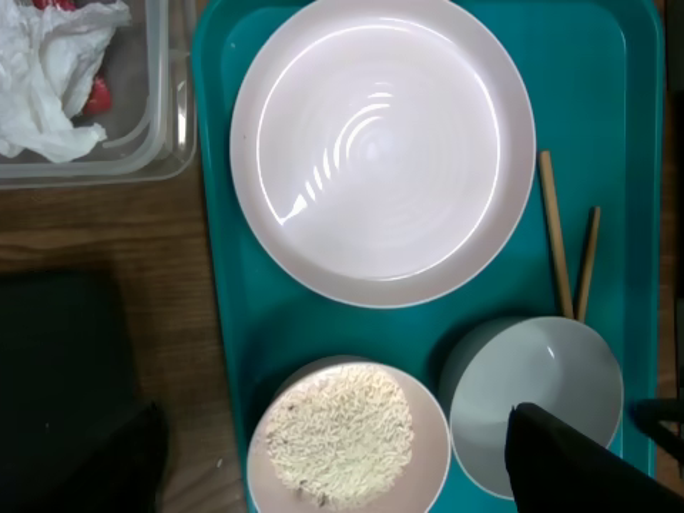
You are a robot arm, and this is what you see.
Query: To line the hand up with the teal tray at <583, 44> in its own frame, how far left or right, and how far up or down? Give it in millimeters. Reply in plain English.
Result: To center the teal tray at <583, 44> on the tool axis, the gripper moves 165mm to the right and 65mm up.
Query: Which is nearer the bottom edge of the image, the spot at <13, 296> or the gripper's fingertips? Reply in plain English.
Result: The gripper's fingertips are nearer the bottom of the image than the spot at <13, 296>.
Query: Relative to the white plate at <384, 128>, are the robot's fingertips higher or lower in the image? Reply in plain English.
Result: The robot's fingertips are lower in the image.
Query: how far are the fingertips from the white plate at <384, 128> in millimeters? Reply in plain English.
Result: The distance from the fingertips to the white plate at <384, 128> is 223mm.
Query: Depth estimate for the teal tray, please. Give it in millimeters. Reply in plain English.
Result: From the lens, the teal tray is about 310mm away.
